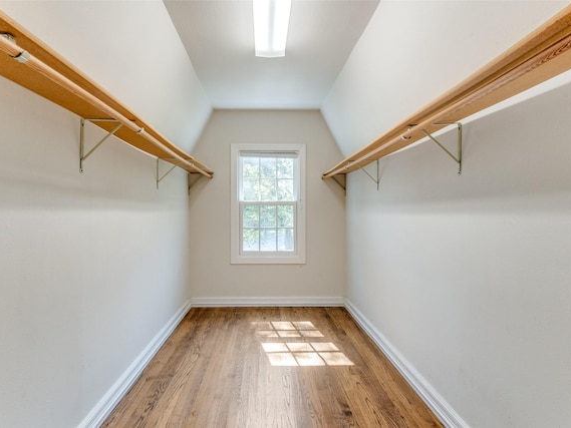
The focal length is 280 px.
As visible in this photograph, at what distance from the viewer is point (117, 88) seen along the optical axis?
1.47 meters

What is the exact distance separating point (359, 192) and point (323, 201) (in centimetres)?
58

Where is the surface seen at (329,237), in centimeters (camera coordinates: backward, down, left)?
(-354, 29, -54)

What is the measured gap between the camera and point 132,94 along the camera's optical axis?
163cm

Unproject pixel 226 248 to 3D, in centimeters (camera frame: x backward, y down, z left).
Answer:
(-345, 42, 74)

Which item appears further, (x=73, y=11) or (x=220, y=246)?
(x=220, y=246)

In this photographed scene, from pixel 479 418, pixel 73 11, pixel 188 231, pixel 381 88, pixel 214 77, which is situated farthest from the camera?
pixel 188 231

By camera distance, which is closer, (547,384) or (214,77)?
(547,384)

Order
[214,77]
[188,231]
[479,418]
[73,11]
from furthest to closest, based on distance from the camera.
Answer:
[188,231], [214,77], [479,418], [73,11]

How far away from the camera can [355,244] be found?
10.5ft

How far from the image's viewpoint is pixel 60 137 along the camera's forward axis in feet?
3.93

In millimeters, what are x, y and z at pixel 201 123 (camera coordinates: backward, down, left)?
(-3098, -1010, 949)

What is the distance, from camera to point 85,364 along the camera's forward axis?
1355 mm

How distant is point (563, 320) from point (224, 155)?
3149 mm

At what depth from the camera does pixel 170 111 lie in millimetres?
2224

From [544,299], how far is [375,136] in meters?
1.65

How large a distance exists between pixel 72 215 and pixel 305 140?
271 centimetres

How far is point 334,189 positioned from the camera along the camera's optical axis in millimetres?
3538

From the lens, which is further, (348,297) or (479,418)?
(348,297)

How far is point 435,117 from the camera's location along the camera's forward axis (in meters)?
1.21

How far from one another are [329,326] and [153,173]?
2.21 m

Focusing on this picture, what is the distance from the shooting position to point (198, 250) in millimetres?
3409

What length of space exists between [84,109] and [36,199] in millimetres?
453
